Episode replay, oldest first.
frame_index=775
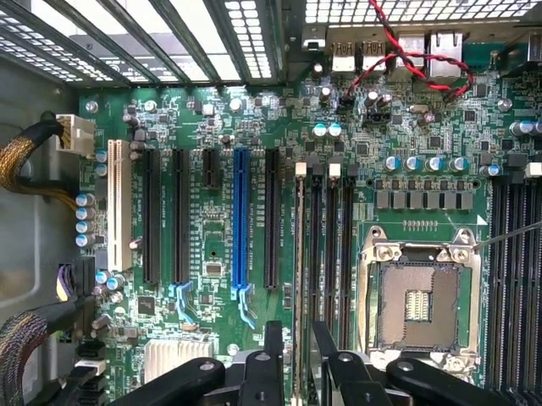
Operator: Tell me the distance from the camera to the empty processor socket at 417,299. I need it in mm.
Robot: 215
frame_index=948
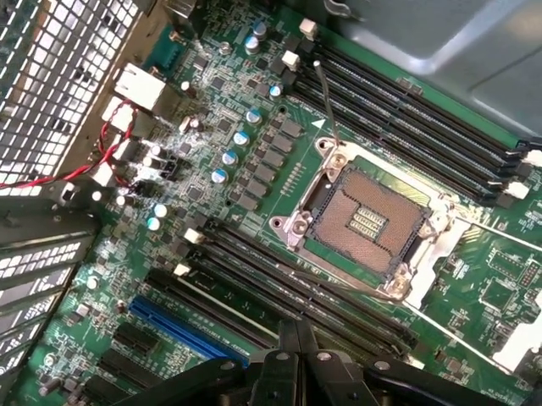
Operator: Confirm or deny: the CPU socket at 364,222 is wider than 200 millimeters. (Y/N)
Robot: N
